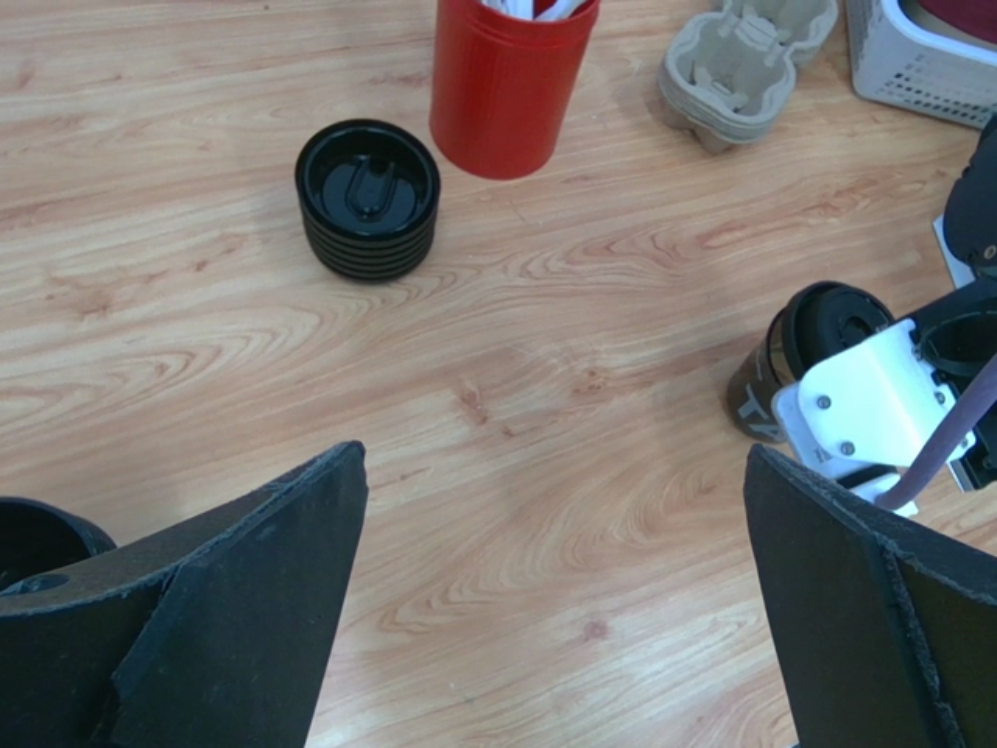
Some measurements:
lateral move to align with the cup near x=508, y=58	left: 3.4 cm
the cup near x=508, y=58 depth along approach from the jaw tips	34.7 cm
